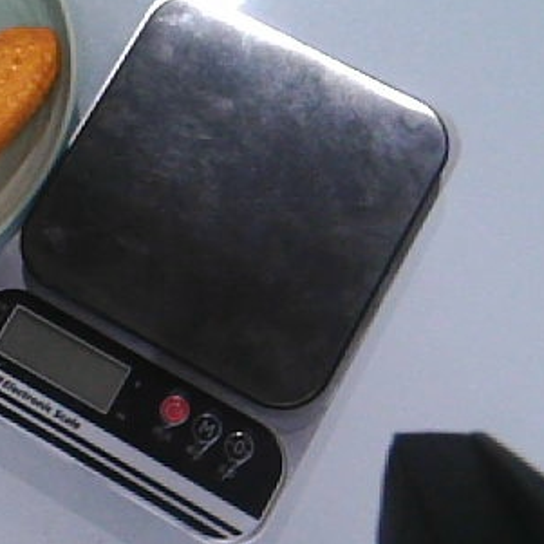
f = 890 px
[request] Does the scale at pixel (178, 302) stay within the width that fits between gripper fingers opened to 240 mm? Yes or no?
[reply] yes
[request] what sideways direction should the scale at pixel (178, 302) move in to be centred in the image horizontally?
[reply] right
